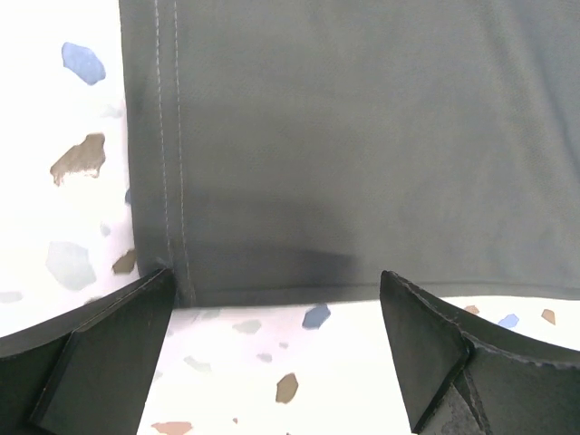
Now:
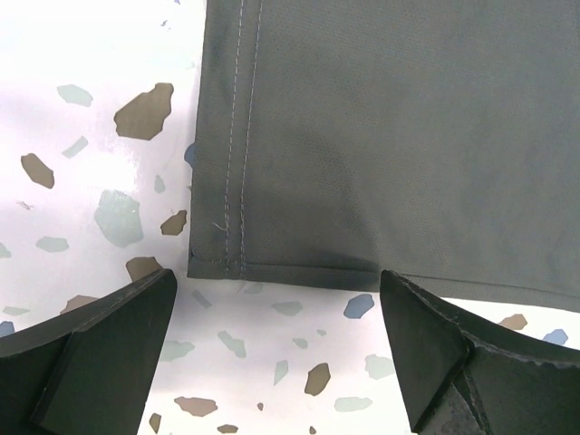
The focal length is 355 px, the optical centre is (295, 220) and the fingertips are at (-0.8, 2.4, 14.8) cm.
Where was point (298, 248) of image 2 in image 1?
[248, 273]
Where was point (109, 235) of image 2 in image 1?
[62, 280]
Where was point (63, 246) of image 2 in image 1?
[17, 297]
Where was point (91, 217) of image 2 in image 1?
[43, 266]
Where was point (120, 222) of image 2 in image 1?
[72, 268]
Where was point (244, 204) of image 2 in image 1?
[186, 238]
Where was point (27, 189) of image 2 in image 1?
out of view
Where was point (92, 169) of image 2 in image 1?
[36, 222]
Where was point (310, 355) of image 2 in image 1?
[276, 368]
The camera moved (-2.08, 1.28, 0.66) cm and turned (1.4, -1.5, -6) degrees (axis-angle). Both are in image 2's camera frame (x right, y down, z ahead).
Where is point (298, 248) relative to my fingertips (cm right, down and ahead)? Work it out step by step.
In image 1: (248, 273)
Lens distortion: small
Without the rotation = (248, 273) rotated by (-1.4, 1.5, 6) degrees = (252, 277)
Shift in x = 252 - 298 = -46 px
Pixels from centre = 252 - 295 = -43 px
Depth = (focal length · move right - pixels from centre · move ahead) / shift = (355 · (-2.08) - (-43) · 0.66) / (-46) = (-738.4 - (-28.38)) / (-46) = -710.02 / (-46) = 15.4 cm
Right of the camera = (x - centre x) · depth / focal length = (298 - 295) · 15.4 / 355 = 0.1 cm
Down from the camera = (y - centre y) · depth / focal length = (248 - 220) · 15.4 / 355 = 1.2 cm
From the fingertips = (right, down, depth) - fingertips = (0.1, 1.2, 15.4) - (-0.8, 2.4, 14.8) = (0.9, -1.2, 0.6) cm
Between the fingers? maybe
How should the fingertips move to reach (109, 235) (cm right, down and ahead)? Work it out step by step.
In image 1: (62, 280)
Lens distortion: small
Without the rotation = (62, 280) rotated by (-1.4, 1.5, 6) degrees = (69, 264)
Shift in x = 69 - 109 = -40 px
Pixels from centre = 69 - 295 = -226 px
Depth = (focal length · move right - pixels from centre · move ahead) / shift = (355 · (-2.08) - (-226) · 0.66) / (-40) = (-738.4 - (-149.16)) / (-40) = -589.24 / (-40) = 14.7 cm
Right of the camera = (x - centre x) · depth / focal length = (109 - 295) · 14.7 / 355 = -7.7 cm
Down from the camera = (y - centre y) · depth / focal length = (235 - 220) · 14.7 / 355 = 0.6 cm
From the fingertips = (right, down, depth) - fingertips = (-7.7, 0.6, 14.7) - (-0.8, 2.4, 14.8) = (-6.9, -1.8, -0.1) cm
Between the fingers? no
